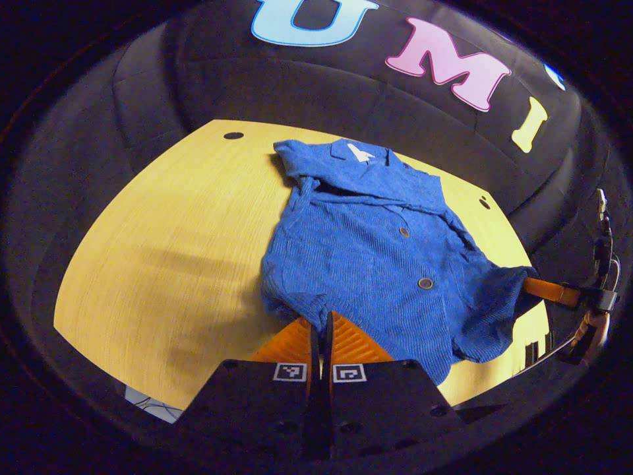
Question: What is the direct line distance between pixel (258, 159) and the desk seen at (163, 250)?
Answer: 28.3cm

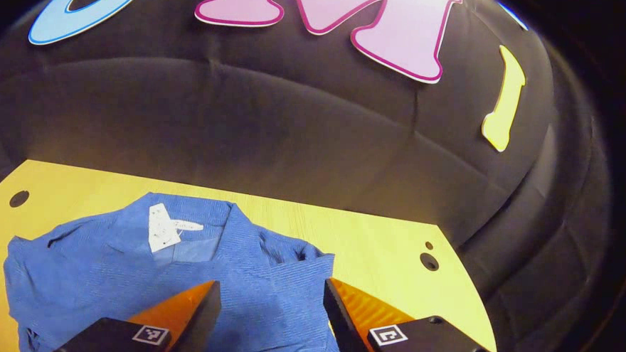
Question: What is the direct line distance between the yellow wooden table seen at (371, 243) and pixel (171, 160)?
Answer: 40.4cm

